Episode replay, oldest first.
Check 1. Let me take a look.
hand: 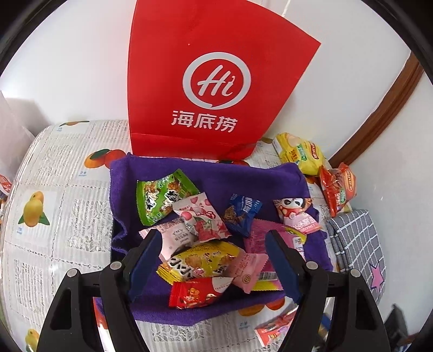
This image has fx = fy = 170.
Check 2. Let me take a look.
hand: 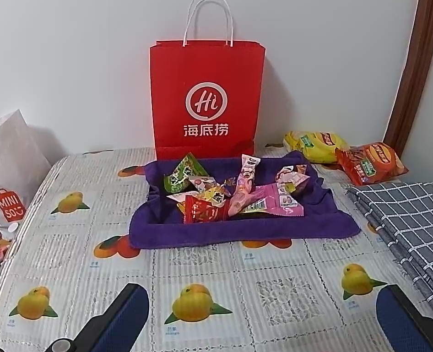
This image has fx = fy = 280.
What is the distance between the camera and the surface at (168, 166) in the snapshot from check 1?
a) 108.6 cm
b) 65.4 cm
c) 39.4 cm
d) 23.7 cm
d) 23.7 cm
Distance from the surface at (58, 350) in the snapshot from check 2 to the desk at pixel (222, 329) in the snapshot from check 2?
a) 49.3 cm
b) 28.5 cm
b) 28.5 cm
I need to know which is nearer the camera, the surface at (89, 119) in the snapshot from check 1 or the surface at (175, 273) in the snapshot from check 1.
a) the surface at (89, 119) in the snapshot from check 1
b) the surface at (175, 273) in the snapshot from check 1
b) the surface at (175, 273) in the snapshot from check 1
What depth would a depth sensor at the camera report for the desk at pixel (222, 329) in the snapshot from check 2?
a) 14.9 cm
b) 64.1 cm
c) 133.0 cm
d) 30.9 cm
d) 30.9 cm
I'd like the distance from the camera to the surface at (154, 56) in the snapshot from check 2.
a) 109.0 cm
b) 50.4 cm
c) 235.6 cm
b) 50.4 cm
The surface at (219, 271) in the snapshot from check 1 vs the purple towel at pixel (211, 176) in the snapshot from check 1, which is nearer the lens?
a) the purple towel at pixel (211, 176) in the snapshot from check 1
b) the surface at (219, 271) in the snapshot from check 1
b) the surface at (219, 271) in the snapshot from check 1
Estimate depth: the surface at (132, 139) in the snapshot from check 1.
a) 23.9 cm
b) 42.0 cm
a) 23.9 cm
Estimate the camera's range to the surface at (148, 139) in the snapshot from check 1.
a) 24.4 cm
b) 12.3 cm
a) 24.4 cm
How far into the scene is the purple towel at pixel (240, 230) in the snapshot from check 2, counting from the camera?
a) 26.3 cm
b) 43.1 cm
b) 43.1 cm
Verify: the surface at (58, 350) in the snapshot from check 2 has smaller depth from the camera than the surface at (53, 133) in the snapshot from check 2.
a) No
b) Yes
b) Yes
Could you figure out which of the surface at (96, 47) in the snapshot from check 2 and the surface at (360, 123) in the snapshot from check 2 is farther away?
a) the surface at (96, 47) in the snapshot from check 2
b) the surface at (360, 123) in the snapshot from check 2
b) the surface at (360, 123) in the snapshot from check 2
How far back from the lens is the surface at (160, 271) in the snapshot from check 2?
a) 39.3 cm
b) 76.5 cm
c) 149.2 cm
a) 39.3 cm
